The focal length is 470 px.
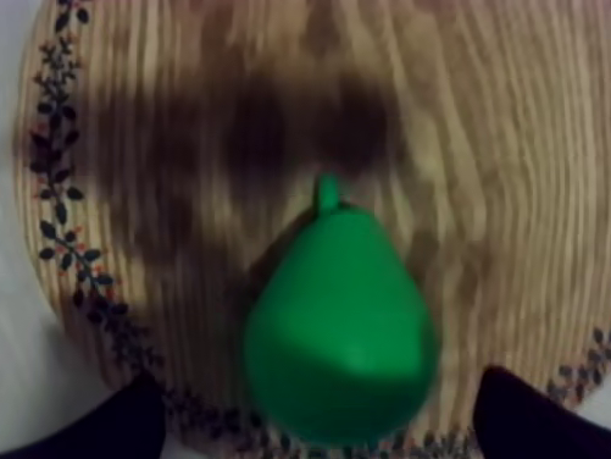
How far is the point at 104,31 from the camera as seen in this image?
0.19 metres

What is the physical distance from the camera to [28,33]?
18.9 centimetres

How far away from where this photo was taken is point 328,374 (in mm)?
152

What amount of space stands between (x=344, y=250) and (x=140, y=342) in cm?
10.6

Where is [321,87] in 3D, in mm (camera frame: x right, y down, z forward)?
(7, -60, 192)

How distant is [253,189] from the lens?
200 mm

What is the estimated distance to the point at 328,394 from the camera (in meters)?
0.15

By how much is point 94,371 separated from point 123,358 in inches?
0.66

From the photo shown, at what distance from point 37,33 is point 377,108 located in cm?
16.3

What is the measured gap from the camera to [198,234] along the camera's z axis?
0.20 m

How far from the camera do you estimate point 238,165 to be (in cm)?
19.8

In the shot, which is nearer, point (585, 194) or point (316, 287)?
point (316, 287)

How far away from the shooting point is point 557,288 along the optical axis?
7.99 inches

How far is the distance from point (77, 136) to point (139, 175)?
35 mm

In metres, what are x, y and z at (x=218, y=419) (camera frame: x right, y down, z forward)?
(-0.044, 0.095, 0.220)

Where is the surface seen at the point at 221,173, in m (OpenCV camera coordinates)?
(-0.036, -0.024, 0.198)

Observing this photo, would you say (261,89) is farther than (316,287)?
Yes

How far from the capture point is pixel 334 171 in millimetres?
198

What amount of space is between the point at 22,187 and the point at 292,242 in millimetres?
129

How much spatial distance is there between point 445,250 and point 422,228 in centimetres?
1.5

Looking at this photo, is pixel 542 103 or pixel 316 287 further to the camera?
pixel 542 103
